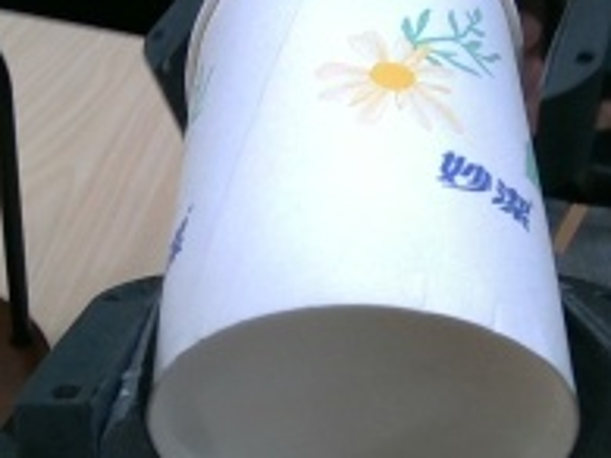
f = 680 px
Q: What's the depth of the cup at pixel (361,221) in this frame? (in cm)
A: I'd say 6.8 cm.
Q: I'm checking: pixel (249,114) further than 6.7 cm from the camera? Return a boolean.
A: True
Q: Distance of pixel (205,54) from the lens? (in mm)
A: The camera is 107 mm from pixel (205,54).
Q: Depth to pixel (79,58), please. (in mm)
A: Its depth is about 475 mm.
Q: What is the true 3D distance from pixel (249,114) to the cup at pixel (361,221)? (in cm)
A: Somewhere around 2.4 cm.
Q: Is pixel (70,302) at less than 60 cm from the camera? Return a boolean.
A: True
